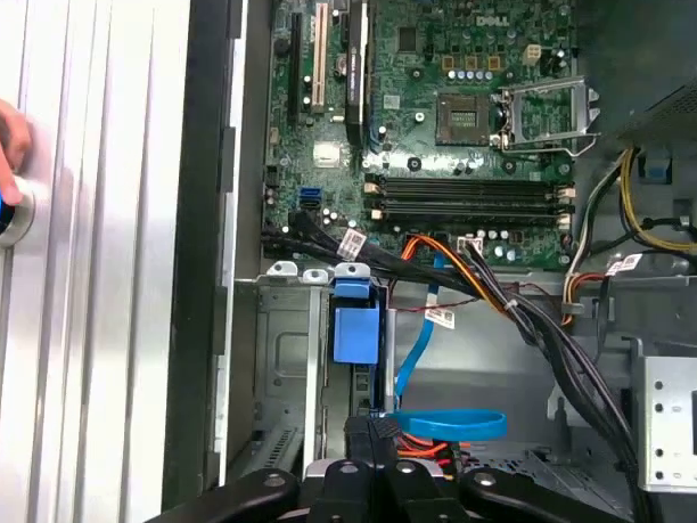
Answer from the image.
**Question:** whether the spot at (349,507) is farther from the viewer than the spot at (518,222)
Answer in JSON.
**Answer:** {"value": false}

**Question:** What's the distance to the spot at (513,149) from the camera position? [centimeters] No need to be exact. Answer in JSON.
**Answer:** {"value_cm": 36}

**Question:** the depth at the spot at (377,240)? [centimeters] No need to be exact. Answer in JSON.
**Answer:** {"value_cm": 34}

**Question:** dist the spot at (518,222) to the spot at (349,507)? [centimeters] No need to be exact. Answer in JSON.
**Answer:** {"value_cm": 30}

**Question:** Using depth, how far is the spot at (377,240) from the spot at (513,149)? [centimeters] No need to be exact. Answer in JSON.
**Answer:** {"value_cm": 13}

